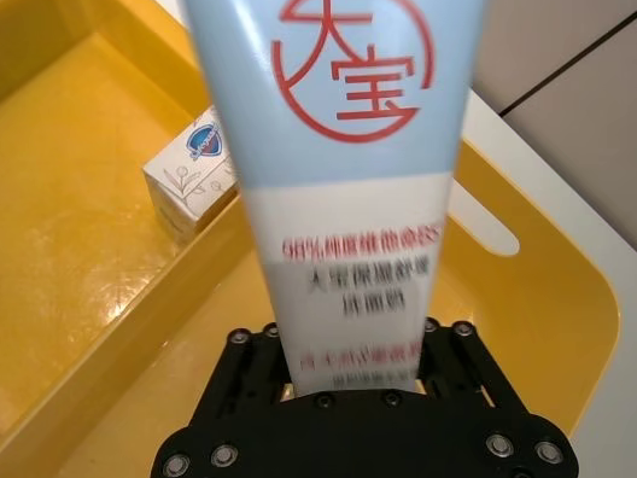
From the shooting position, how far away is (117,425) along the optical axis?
0.938 ft

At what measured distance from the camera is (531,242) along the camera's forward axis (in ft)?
0.870

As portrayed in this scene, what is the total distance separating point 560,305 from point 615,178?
0.552ft

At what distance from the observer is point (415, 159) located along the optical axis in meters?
0.096

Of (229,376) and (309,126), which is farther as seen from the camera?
(229,376)

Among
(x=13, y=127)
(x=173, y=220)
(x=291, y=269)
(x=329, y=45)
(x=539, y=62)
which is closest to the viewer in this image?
(x=329, y=45)

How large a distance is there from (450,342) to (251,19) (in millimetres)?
110

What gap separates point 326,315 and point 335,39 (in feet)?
0.209

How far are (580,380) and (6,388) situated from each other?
1.069 ft

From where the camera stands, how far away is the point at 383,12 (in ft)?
0.275

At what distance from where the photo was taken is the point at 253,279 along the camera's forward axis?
31.6 centimetres

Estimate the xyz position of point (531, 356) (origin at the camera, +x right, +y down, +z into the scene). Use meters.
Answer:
(0.135, 0.074, 0.294)

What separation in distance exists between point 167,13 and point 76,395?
205 millimetres

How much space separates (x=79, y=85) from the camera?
315mm

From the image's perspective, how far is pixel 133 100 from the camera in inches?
12.62

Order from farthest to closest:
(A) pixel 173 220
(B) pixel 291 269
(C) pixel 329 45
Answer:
(A) pixel 173 220
(B) pixel 291 269
(C) pixel 329 45

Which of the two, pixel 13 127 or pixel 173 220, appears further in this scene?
pixel 13 127

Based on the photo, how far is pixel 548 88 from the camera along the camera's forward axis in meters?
0.361

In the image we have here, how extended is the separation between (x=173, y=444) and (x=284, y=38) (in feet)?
0.305

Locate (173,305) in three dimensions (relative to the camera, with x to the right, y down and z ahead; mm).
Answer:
(-78, 36, 255)

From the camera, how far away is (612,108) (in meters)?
0.336

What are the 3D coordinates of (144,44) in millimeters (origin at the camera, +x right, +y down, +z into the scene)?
(-106, -119, 291)

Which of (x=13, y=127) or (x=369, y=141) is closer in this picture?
(x=369, y=141)
